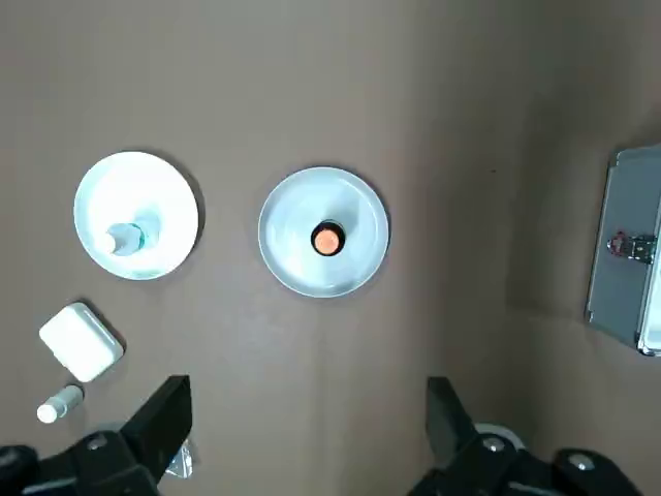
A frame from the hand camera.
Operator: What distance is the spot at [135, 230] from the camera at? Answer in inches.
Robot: 21.3 inches
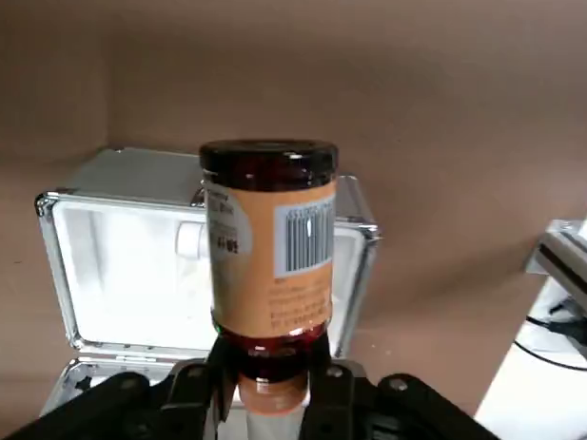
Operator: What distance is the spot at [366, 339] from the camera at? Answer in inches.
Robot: 19.4 inches
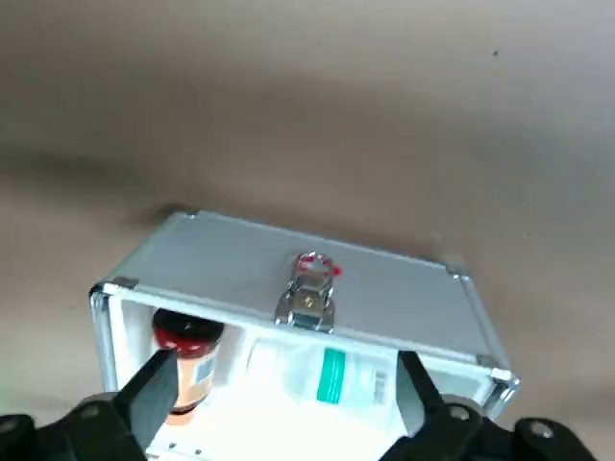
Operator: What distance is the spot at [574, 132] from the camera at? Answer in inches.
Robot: 10.3 inches
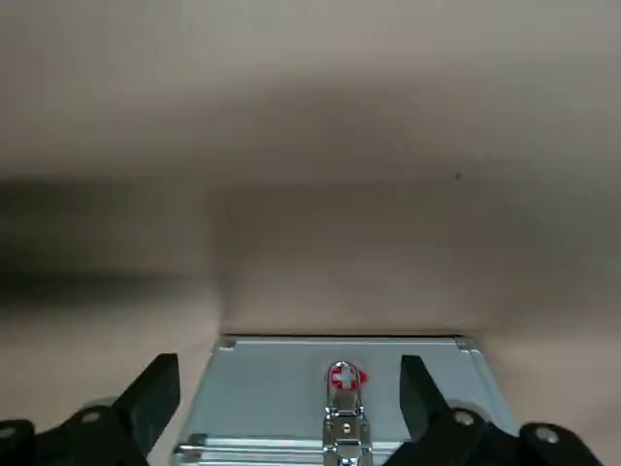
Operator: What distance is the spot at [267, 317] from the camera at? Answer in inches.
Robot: 14.1 inches
